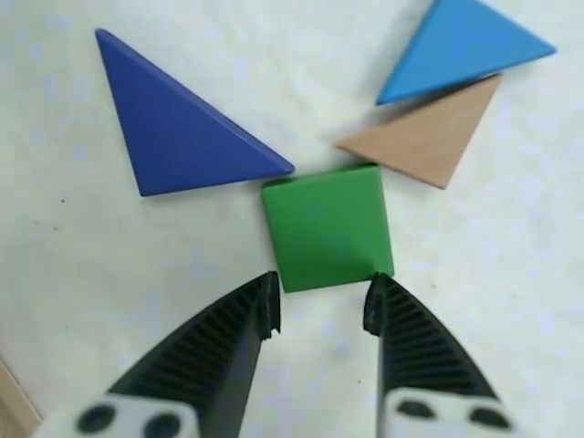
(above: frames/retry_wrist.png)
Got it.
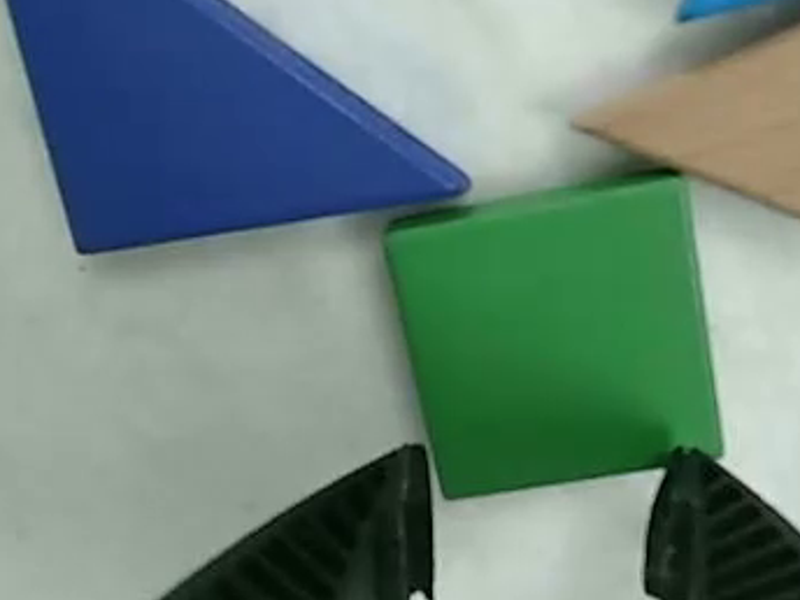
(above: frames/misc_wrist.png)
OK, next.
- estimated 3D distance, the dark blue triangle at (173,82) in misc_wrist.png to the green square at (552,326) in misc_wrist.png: 5.1 cm
